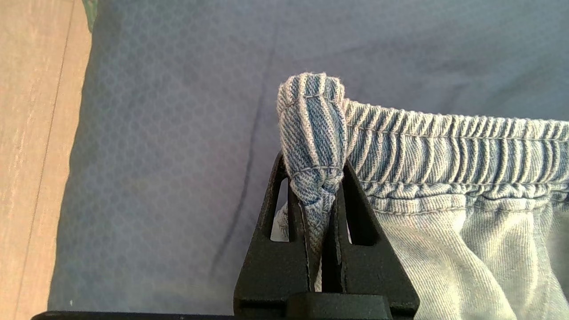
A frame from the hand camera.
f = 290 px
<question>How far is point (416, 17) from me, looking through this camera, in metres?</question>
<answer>Looks like 0.216 m.</answer>
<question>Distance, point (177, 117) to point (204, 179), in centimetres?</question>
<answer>About 4.8 cm, straight-line.</answer>
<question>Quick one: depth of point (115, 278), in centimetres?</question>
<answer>I'd estimate 18.6 cm.</answer>
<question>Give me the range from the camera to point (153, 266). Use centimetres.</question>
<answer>Somewhere near 18.7 cm.</answer>
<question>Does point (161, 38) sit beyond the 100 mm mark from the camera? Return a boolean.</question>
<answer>True</answer>
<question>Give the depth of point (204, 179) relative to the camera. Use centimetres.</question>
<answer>It's roughly 19.5 cm from the lens.</answer>
